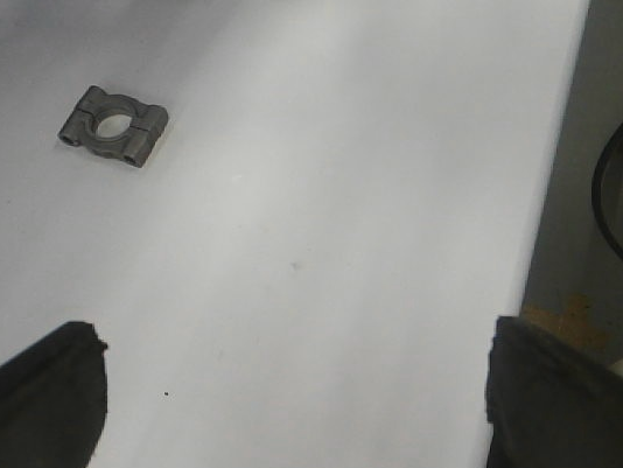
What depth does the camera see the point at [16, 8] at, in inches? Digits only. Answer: 15.2
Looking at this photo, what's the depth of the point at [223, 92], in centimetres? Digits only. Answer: 35.2
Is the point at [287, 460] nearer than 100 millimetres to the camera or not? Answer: no
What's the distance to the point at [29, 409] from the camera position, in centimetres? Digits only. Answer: 8.0
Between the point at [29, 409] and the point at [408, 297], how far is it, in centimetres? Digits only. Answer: 22.9
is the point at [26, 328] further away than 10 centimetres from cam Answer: yes
